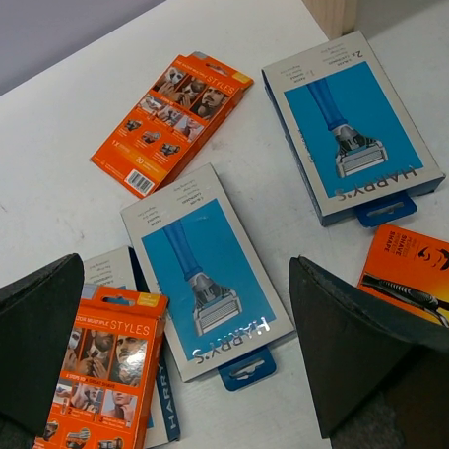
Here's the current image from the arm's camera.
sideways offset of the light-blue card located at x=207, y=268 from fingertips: Right 0.010 metres
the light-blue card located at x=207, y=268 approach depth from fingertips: 0.120 metres
